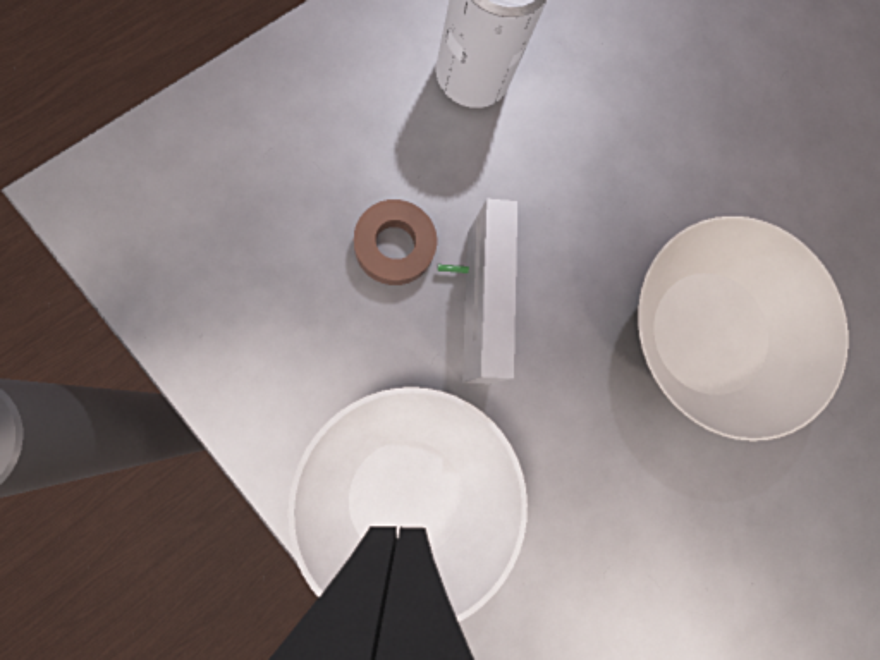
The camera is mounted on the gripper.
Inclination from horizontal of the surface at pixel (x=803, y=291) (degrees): 52°
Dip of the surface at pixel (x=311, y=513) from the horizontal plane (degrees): 50°
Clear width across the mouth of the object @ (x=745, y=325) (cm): 17.2 centimetres
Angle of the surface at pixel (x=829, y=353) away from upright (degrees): 33°
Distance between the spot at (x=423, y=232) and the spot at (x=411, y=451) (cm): 17.1 centimetres
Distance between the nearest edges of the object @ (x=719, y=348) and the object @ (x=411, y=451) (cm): 11.9 centimetres
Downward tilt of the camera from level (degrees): 79°
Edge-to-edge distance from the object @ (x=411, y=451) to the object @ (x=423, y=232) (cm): 8.8 centimetres
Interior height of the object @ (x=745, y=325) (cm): 4.3 centimetres
